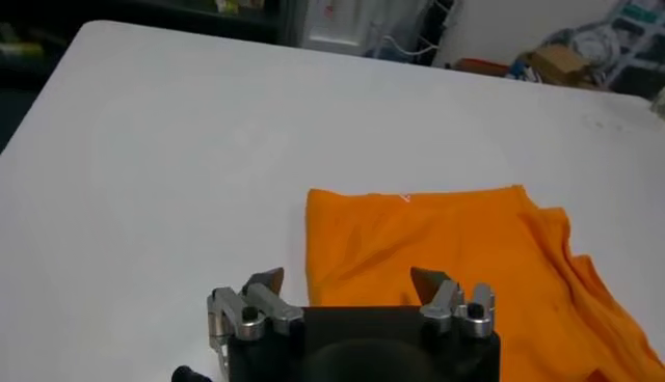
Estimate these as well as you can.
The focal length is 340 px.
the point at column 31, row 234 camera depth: 23.1 cm
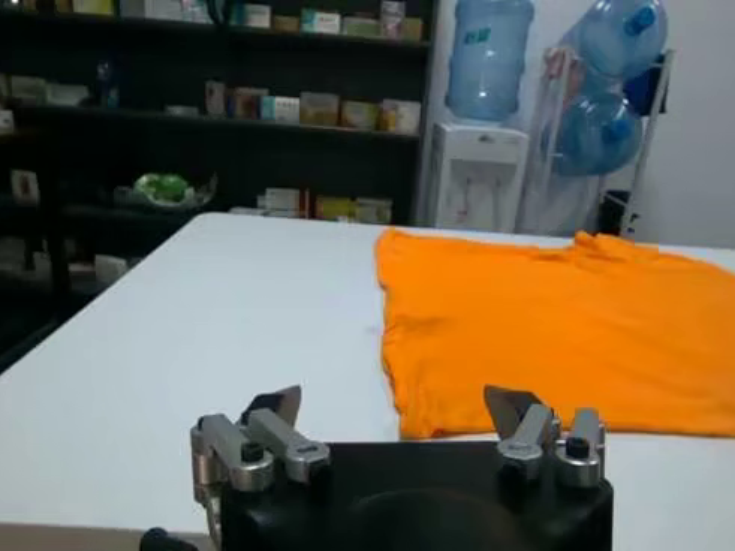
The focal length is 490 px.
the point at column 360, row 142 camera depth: 203.8 cm
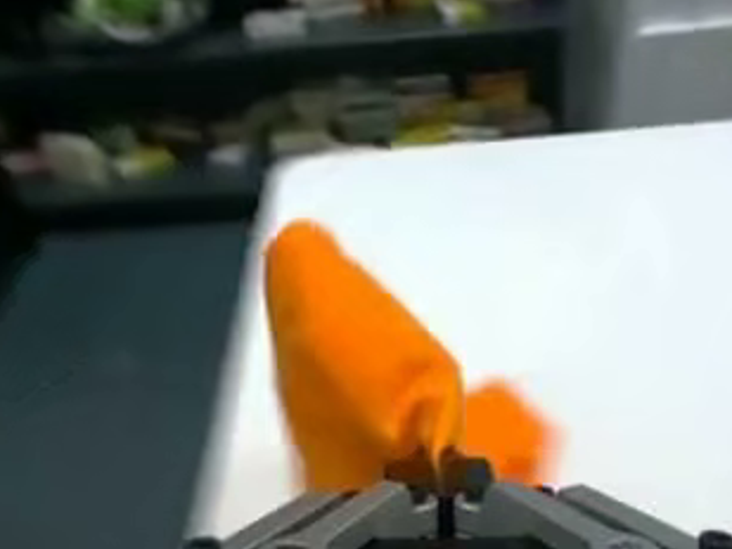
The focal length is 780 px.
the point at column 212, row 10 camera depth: 187.7 cm
